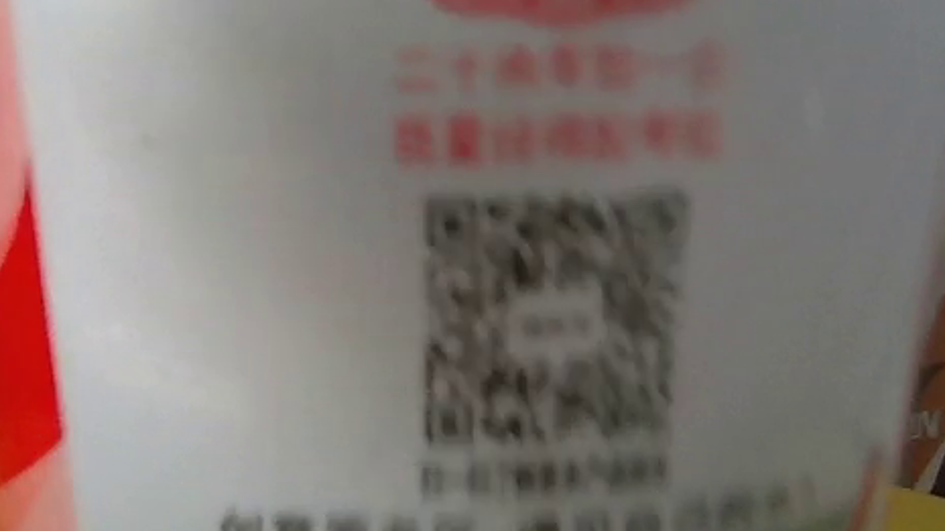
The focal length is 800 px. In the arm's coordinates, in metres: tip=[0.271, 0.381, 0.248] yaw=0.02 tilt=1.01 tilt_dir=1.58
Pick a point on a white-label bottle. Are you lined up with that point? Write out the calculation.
White-label bottle: at (427, 210)
Spot straight below the gripper: (371, 500)
Gap right in the picture ≈ 0.002 m
Gap up in the picture ≈ 0.005 m
Picture right, in the arm's axes = (cos(yaw), sin(yaw)) = (cos(0.02), sin(0.02)) = (1.000, 0.020)
Picture up, in the arm's axes = (-sin(yaw), cos(yaw)) = (-0.020, 1.000)
Move = gap right · picture right + gap up · picture up = 0.002 · (1.000, 0.020) + 0.005 · (-0.020, 1.000) = (0.002, 0.005) m
Target = tip + move = (0.271, 0.381) + (0.002, 0.005) = (0.273, 0.386) m
Length of the move = √(0.002² + 0.005²) = 0.005 m
Lined up (within 0.02 m)? 0.005 < 0.02, so yes
